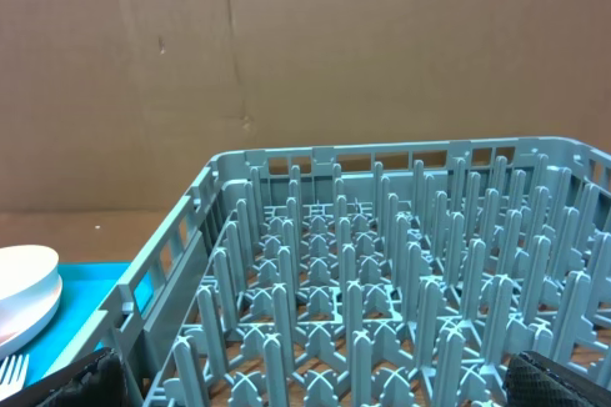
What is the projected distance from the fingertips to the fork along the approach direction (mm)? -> 173 mm
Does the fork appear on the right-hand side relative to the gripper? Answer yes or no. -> no
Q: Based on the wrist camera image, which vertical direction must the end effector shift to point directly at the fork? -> down
